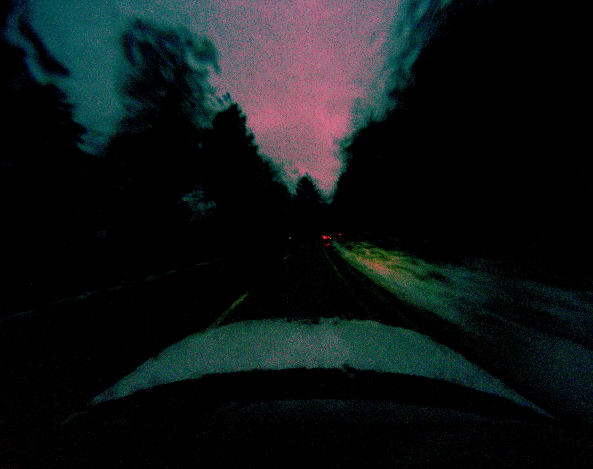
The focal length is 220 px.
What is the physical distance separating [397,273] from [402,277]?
1.79 ft

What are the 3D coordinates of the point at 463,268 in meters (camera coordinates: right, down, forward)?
(4.06, 0.86, 5.53)

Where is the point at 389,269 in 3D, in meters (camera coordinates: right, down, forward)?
(3.53, 1.43, 8.87)

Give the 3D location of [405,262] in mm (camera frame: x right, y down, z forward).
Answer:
(3868, 1076, 8172)

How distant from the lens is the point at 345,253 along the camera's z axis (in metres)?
17.4

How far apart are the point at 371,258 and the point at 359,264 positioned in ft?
2.23

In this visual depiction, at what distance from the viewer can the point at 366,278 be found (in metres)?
7.39

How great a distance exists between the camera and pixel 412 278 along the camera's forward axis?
7.01 meters

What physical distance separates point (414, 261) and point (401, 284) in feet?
4.42

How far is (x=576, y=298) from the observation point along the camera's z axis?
10.3 feet

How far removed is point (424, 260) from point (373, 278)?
187 cm

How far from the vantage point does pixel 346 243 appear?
78.8ft

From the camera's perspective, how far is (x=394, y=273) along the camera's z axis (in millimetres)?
8123

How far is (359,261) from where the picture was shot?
12503 mm

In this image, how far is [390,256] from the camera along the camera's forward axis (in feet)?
32.1

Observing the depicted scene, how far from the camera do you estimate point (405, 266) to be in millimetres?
7801
